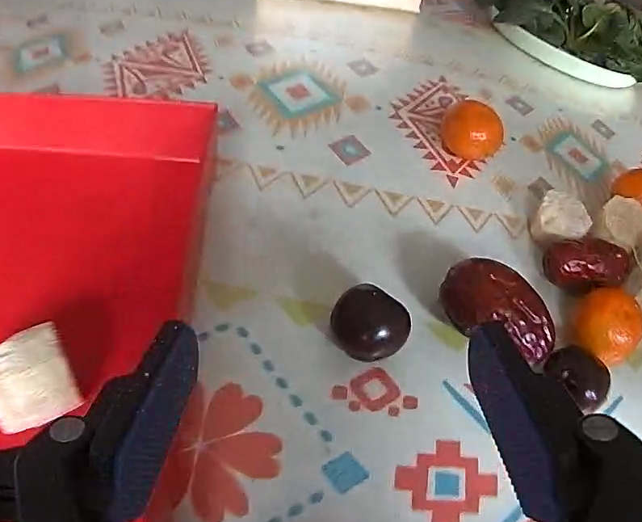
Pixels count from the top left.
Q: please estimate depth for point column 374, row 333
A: 16.9 centimetres
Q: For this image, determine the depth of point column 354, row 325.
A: 17.1 centimetres
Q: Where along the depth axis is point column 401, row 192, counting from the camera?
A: 24.2 centimetres
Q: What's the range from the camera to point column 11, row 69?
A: 26.5 centimetres
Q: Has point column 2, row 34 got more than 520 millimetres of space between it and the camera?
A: no
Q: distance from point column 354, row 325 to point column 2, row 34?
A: 33.8 centimetres
